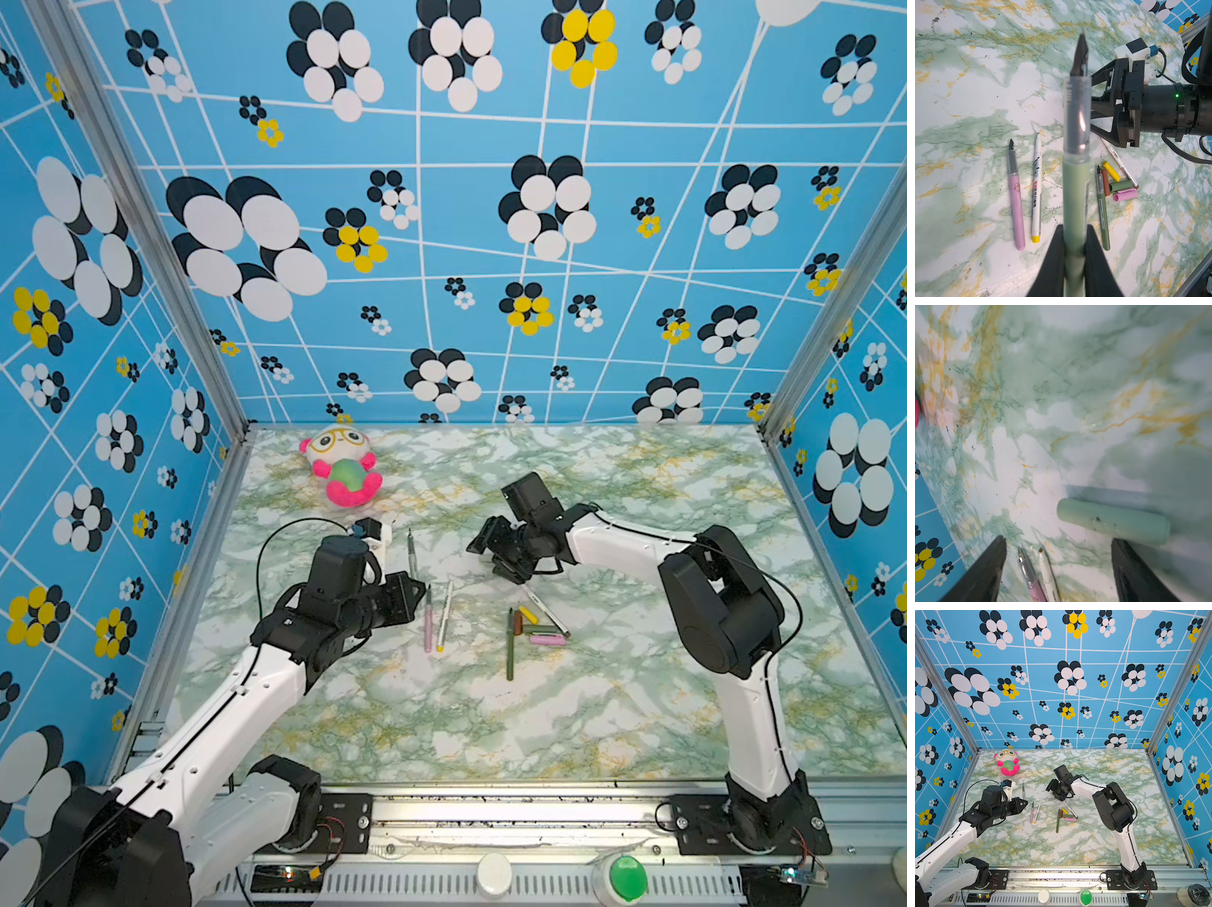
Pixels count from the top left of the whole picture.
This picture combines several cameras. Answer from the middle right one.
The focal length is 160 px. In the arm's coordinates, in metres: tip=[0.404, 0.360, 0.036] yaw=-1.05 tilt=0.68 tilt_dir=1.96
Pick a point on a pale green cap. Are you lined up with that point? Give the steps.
Pale green cap: at (1113, 523)
Where the gripper would land if lowered straight down: (1071, 527)
Offset right in the picture ≈ 0.026 m
Offset up in the picture ≈ 0.019 m
Picture right, in the arm's axes = (cos(yaw), sin(yaw)) = (cos(-1.05), sin(-1.05)) = (0.498, -0.867)
Picture up, in the arm's axes = (-sin(yaw), cos(yaw)) = (0.867, 0.498)
Move = offset right × picture right + offset up × picture up = 0.026 × (0.498, -0.867) + 0.019 × (0.867, 0.498) = (0.029, -0.013) m
Target = tip + move = (0.404, 0.360) + (0.029, -0.013) = (0.433, 0.347) m
Distance to move = √(0.029² + (-0.013)²) = 0.032 m
Lined up (within 0.02 m)? 0.032 ≥ 0.02, so no
